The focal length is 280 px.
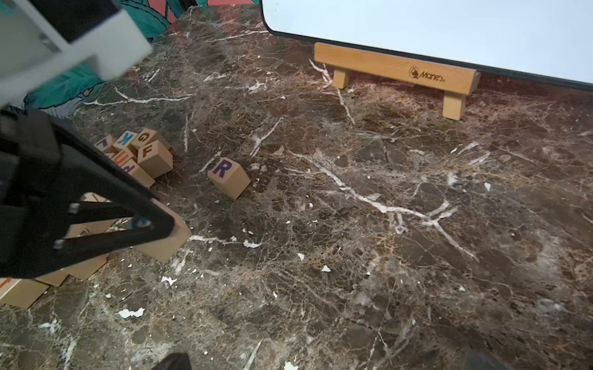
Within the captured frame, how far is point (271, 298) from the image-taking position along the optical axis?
0.251 m

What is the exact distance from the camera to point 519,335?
0.174m

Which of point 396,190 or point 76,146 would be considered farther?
point 396,190

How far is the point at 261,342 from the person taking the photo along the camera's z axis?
0.231m

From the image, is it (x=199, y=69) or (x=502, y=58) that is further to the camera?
(x=199, y=69)

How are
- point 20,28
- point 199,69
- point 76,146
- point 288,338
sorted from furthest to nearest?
point 199,69 → point 288,338 → point 76,146 → point 20,28

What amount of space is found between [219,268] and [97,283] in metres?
0.154

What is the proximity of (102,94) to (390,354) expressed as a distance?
71.1 cm

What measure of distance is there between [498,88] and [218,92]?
412 mm

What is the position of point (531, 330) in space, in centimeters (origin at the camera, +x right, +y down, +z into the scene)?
(16.5, 9.5, 17.3)

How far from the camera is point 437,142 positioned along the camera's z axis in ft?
0.959

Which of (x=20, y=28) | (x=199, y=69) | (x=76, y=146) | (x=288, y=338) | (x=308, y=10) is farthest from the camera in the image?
(x=199, y=69)

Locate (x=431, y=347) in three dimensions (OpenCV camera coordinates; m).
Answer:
(0.099, 0.111, 0.187)

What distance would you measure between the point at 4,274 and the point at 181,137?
338 mm

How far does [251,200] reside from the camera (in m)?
0.331

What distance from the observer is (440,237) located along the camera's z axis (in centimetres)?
23.2

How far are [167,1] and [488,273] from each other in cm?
87.0

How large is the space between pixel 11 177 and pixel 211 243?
200 millimetres

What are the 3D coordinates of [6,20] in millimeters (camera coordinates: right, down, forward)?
(-114, -60, 127)

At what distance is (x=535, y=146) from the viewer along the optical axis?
0.252 metres

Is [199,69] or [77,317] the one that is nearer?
[77,317]

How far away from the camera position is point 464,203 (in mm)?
242

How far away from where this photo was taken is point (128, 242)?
176 mm
